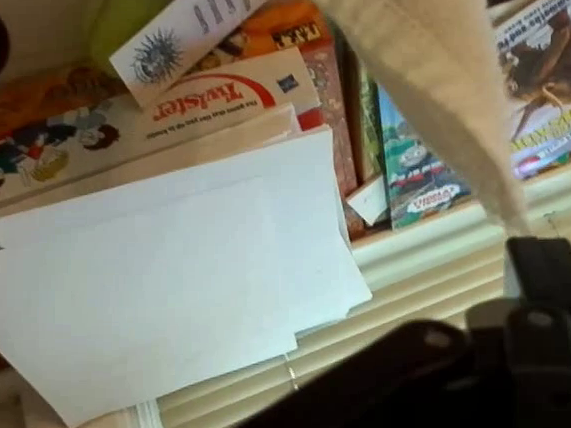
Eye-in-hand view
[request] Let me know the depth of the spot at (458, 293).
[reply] approximately 0.729m
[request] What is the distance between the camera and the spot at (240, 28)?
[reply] approximately 0.526m
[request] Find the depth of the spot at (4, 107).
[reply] approximately 0.508m
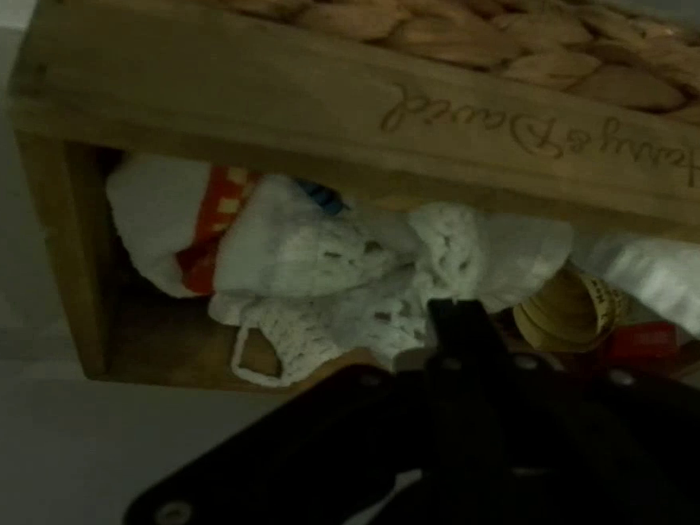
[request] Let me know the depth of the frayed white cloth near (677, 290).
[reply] approximately 0.190m
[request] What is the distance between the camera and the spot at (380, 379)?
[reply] approximately 0.120m
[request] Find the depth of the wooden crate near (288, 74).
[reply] approximately 0.154m
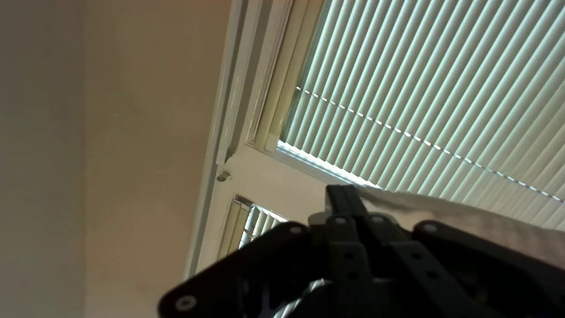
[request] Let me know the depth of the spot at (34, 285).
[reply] approximately 0.848m
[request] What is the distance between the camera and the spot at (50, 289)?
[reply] approximately 0.909m
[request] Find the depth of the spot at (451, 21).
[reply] approximately 0.522m
